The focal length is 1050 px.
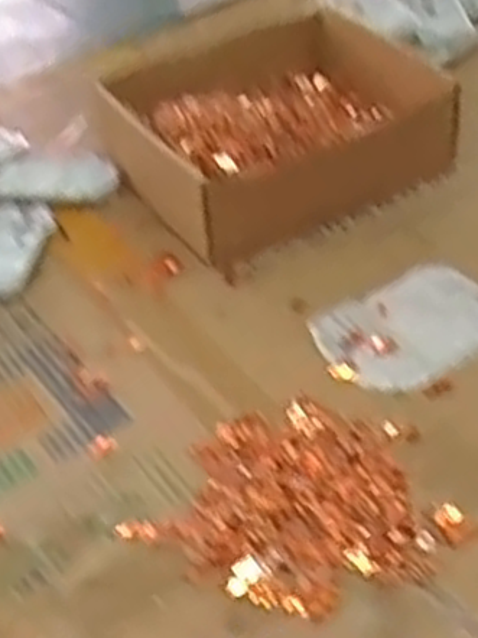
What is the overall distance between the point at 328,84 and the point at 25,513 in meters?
0.434

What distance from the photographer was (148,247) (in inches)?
28.32

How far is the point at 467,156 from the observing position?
77.6cm

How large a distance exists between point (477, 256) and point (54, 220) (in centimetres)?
28.8

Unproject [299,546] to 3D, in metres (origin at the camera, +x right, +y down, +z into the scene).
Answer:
(0.030, 0.114, 0.530)

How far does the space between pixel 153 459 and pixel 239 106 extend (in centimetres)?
29.9

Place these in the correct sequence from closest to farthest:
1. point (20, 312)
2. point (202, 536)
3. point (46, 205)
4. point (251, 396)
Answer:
point (202, 536), point (251, 396), point (20, 312), point (46, 205)

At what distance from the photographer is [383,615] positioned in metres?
0.506

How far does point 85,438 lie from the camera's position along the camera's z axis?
0.596m

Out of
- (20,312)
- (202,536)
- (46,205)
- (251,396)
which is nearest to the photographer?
(202,536)

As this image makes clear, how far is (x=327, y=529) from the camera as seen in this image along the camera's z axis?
535 millimetres

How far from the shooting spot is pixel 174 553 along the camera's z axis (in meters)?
0.534

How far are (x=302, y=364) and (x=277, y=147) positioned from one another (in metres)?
0.183

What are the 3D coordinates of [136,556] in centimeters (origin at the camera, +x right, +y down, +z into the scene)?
(-5.2, 12.2, 53.5)

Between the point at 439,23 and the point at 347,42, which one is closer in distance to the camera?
the point at 347,42

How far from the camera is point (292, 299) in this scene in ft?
2.200

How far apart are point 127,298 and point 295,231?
125 millimetres

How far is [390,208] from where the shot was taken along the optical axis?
739 mm

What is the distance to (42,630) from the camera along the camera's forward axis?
50.8 centimetres

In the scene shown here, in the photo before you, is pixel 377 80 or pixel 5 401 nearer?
pixel 5 401

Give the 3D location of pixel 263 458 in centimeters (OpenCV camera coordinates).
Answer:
(1.3, 7.5, 57.0)

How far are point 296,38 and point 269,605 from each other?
486 mm

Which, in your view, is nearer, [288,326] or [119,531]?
[119,531]
